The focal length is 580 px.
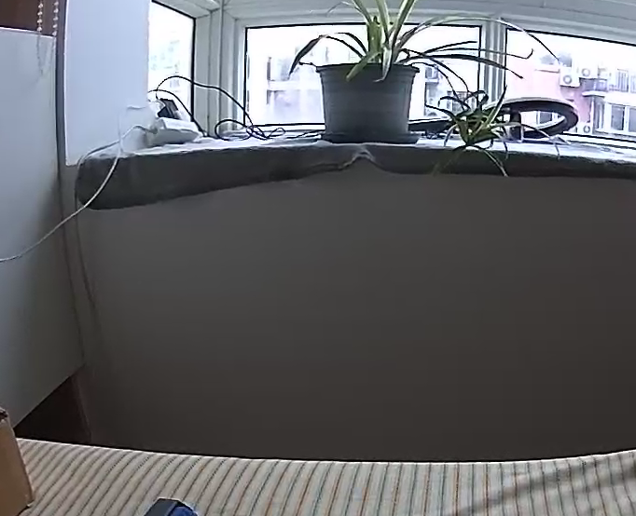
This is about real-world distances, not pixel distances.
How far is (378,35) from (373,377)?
0.491 metres

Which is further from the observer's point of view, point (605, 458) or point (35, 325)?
point (35, 325)

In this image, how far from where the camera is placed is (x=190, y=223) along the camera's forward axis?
80.2 cm

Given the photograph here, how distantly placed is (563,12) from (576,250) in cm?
93.9

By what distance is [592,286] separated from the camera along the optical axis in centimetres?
72.4

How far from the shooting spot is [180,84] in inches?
52.20

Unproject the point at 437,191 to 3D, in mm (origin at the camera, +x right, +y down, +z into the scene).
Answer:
(152, -88, 729)

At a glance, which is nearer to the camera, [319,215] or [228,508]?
[228,508]

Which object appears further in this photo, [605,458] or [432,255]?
[432,255]

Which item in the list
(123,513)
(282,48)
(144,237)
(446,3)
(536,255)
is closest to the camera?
(123,513)

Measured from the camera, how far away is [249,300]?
808 mm

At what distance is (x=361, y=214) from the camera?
2.472 feet

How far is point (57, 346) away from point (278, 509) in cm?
63.1

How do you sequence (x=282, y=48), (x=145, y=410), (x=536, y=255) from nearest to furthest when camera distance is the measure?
(x=536, y=255) < (x=145, y=410) < (x=282, y=48)

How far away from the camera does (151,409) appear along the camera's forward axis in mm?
881

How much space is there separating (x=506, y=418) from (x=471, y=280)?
219mm

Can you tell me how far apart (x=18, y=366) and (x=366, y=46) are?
67.3 centimetres

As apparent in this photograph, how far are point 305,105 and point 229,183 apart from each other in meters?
0.794

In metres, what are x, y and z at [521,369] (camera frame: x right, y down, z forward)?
(0.286, 0.155, 0.763)

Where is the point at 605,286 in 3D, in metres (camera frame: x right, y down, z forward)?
(0.393, 0.032, 0.722)

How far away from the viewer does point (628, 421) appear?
760mm

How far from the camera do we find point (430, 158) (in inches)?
28.48

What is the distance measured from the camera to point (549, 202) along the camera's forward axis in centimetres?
70.9
